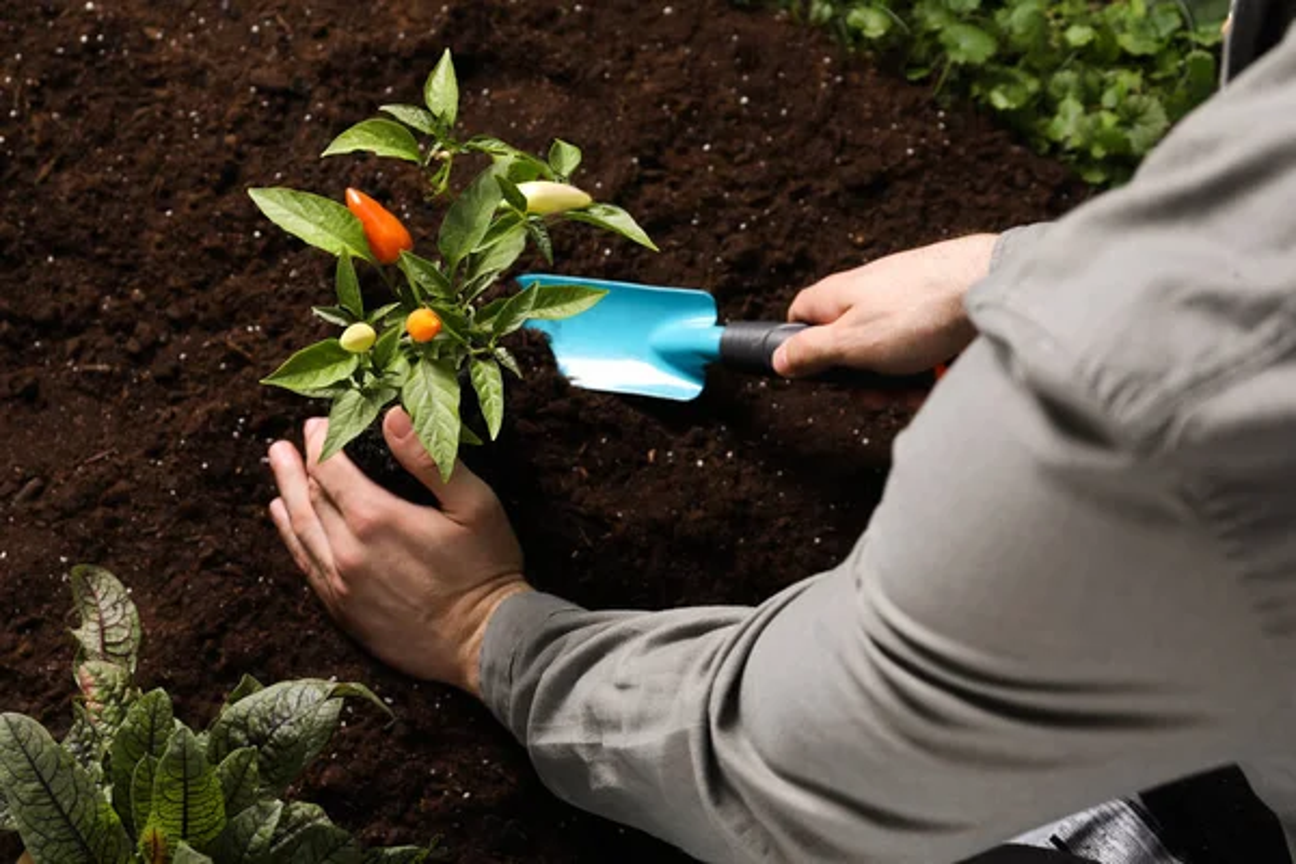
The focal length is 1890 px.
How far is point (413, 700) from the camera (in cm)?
122.8
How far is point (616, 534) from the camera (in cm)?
127.3
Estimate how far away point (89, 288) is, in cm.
126.6
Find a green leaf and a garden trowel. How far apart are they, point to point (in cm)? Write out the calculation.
Green leaf: at (284, 726), depth ≈ 105.0 cm
Garden trowel: at (657, 340), depth ≈ 126.2 cm
Offset across the image ≈ 30.6 cm
Depth offset = 126.2 − 105.0 = 21.2 cm
Total distance = √(offset across the image² + depth offset²) = √(30.6² + 21.2²) = 37.2 cm
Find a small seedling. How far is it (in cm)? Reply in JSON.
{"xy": [433, 277], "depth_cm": 108.2}
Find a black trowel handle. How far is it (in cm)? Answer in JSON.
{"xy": [772, 335], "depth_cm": 121.1}
